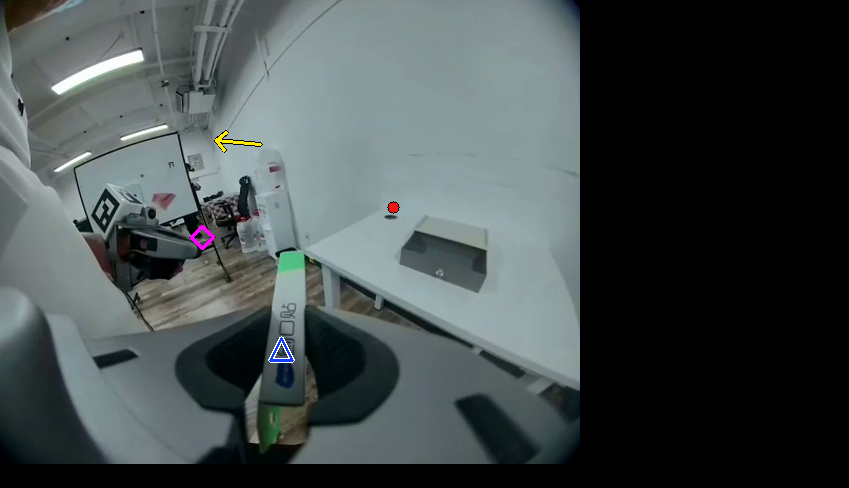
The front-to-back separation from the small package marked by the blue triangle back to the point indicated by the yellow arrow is 3.79 m.
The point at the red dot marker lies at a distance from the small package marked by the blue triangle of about 0.98 m.
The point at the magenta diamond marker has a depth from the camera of 3.10 m.
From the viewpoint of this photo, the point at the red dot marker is 0.82 m away.
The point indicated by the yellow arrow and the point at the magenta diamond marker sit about 2.80 m from each other.
